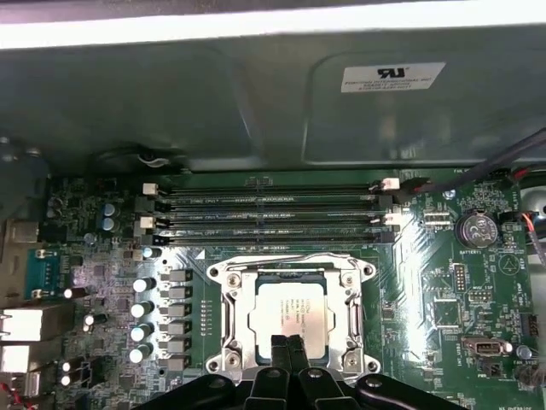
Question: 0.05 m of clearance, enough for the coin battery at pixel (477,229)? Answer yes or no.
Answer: yes

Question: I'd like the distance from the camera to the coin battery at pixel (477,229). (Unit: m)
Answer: 0.200 m

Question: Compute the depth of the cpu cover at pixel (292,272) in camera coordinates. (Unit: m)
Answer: 0.203 m

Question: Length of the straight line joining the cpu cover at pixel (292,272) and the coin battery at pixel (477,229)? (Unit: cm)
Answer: 11.3 cm

